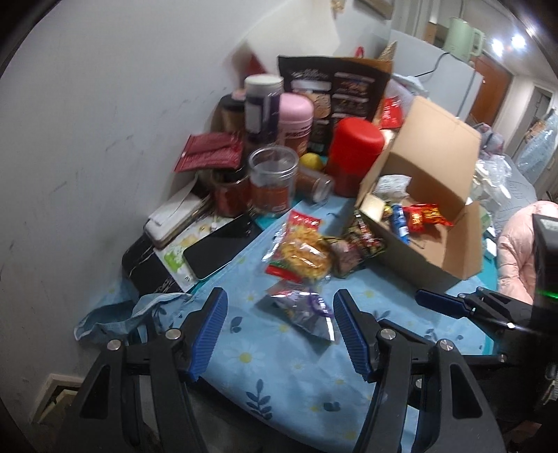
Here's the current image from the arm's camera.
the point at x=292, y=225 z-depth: 388 mm
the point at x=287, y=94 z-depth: 390 mm
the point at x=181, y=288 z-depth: 320 mm
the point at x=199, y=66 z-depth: 266 mm
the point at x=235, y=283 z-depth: 322 mm
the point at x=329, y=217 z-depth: 411 mm
